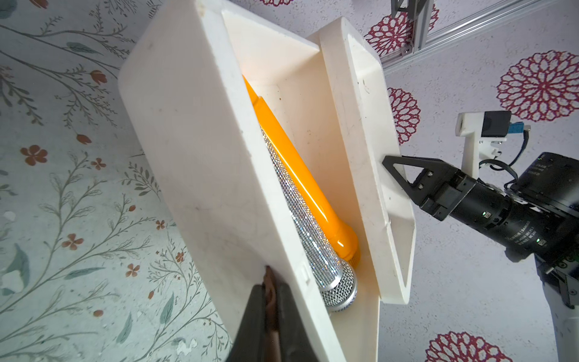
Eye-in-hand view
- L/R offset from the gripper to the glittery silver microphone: right 4.6 centimetres
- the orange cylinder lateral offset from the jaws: right 6.7 centimetres
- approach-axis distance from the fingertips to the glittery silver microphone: 4.7 centimetres
